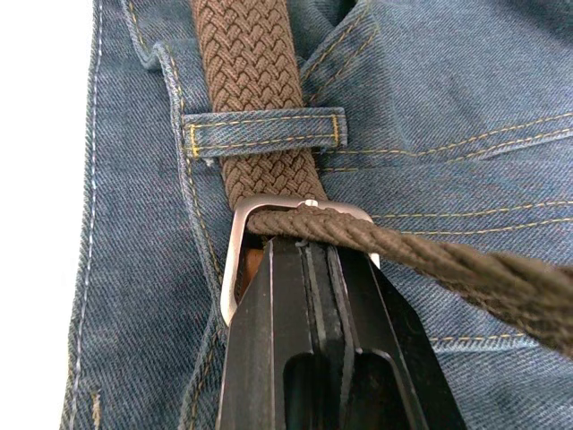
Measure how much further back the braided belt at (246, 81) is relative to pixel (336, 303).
~4.2 centimeters

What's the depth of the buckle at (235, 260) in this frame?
~8.8 centimeters

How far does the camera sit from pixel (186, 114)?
~10.3 centimeters

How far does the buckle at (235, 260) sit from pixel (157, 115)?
~6.2 centimeters

